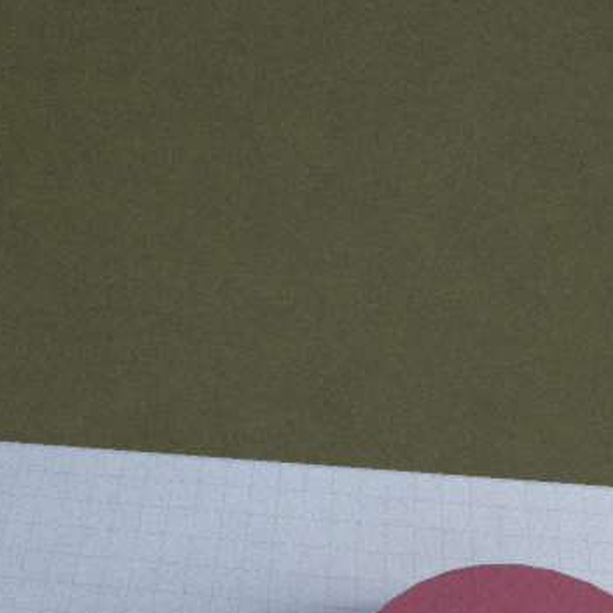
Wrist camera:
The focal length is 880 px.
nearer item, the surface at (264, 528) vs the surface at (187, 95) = The surface at (264, 528)
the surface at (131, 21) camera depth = 140.1 cm
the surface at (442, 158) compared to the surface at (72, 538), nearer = The surface at (72, 538)
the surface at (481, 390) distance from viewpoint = 107.5 cm
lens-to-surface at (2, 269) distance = 117.2 cm
